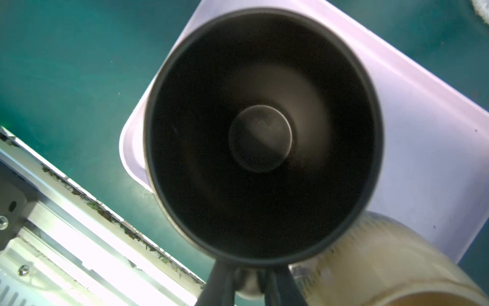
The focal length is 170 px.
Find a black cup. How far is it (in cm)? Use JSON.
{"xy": [263, 120], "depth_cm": 14.4}
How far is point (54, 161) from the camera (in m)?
0.174
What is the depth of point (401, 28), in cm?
16.7
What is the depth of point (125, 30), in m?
0.172
